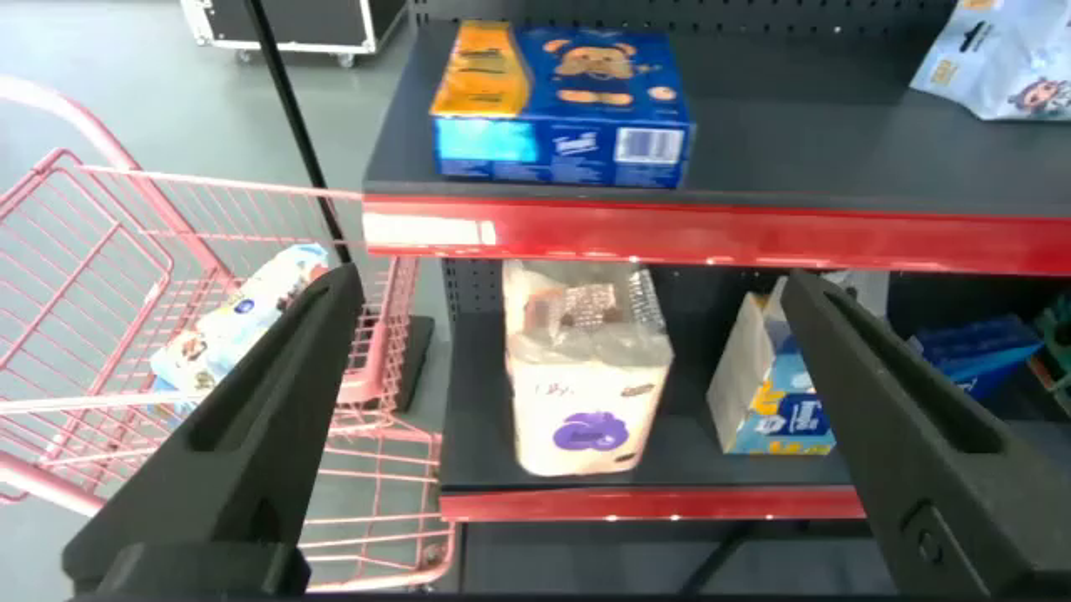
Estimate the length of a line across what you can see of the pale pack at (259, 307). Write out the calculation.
Real span: about 22.4 cm
Opposite edges: (167, 383), (326, 253)
Span in pixels = sqrt((326 - 167)^2 + (383 - 253)^2) = 205 px
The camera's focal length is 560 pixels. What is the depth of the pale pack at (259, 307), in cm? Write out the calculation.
Distance = focal length * real span / span in pixels = 560 * 22.4 / 205 = 61.2 cm
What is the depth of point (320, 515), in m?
1.134
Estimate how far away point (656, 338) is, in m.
0.571
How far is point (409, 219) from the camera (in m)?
0.374
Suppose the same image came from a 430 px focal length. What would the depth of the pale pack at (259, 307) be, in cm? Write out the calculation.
Distance = focal length * real span / span in pixels = 430 * 22.4 / 205 = 47.0 cm
